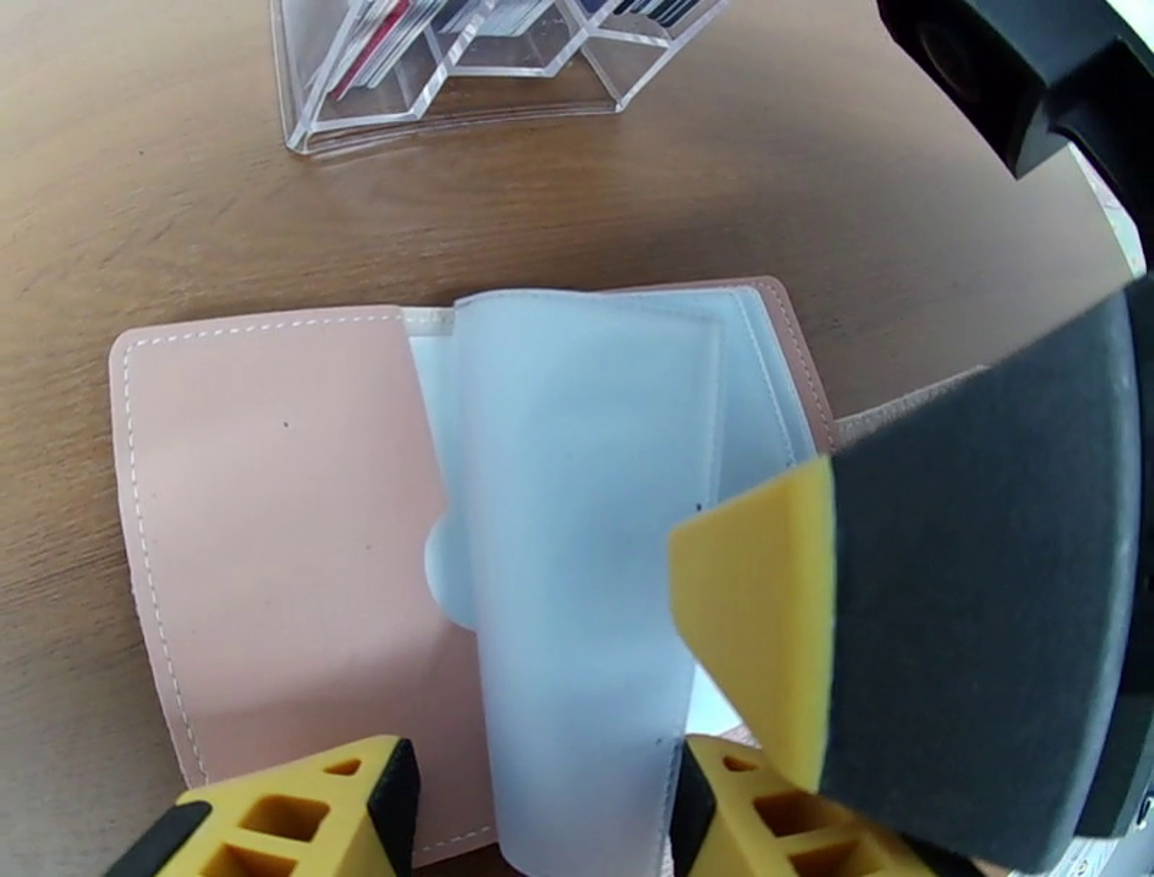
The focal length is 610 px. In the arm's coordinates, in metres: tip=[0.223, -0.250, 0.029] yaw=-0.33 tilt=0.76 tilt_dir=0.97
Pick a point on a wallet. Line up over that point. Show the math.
Wallet: pixel (398, 518)
Going straight down, the gripper lands at: (549, 739)
Offset right in the picture ~ -0.027 m
Offset up in the picture ~ 0.041 m
Picture right, in the arm's axes = (cos(yaw), sin(yaw)) = (cos(-0.33), sin(-0.33)) = (0.946, -0.324)
Picture up, in the arm's axes = (-sin(yaw), cos(yaw)) = (0.324, 0.946)
Move = offset right * picture right + offset up * picture up = -0.027 * (0.946, -0.324) + 0.041 * (0.324, 0.946) = (-0.012, 0.048) m
Goal = tip + move = (0.223, -0.250) + (-0.012, 0.048) = (0.211, -0.202) m
Distance to move = sqrt((-0.012)**2 + 0.048**2) = 0.049 m
Lined up to begin with (within 0.02 m)? 0.049 >= 0.02, so no
